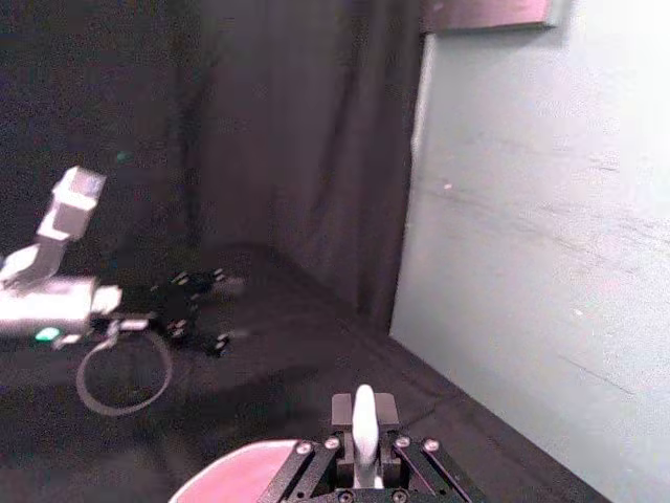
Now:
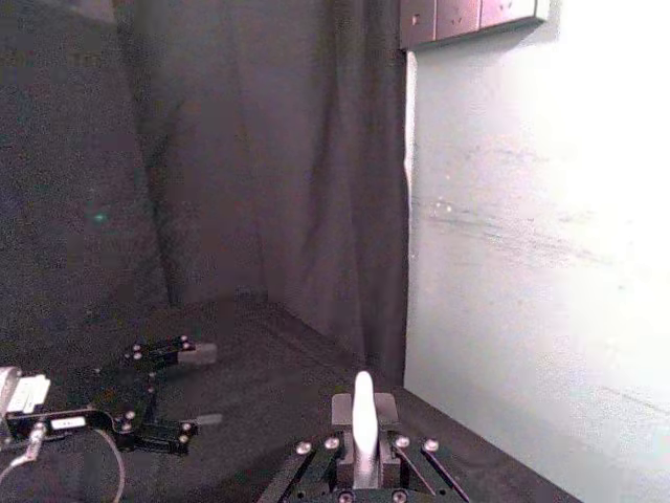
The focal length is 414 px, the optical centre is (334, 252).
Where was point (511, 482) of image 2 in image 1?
[463, 407]
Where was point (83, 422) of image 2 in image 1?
[144, 325]
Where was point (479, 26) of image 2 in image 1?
[494, 24]
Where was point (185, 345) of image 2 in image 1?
[218, 277]
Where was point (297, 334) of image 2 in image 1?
[302, 282]
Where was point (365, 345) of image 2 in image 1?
[359, 298]
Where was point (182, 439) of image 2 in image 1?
[218, 346]
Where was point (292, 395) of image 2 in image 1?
[297, 329]
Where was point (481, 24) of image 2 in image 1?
[495, 22]
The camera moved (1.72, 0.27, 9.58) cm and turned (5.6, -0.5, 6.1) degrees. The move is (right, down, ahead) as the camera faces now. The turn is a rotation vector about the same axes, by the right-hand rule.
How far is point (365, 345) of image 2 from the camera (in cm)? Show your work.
Match in image 1: (359, 298)
Lens distortion: small
Without the rotation = (359, 298) rotated by (-5.6, 0.5, -6.1) degrees = (370, 336)
Parallax in y = 336 - 345 = -9 px, too small to triangulate
Estimated depth ≈ 94.3 cm
